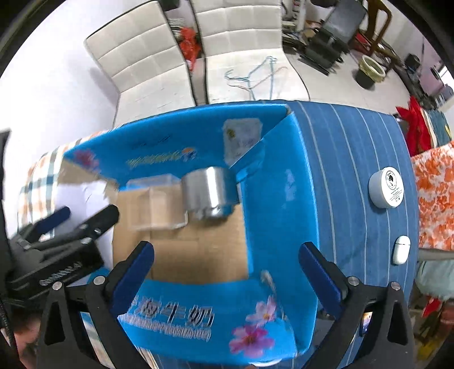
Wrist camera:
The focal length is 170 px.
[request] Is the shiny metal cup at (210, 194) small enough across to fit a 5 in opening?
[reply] Yes
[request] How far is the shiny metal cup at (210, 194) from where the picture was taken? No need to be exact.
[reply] 19 cm, roughly.
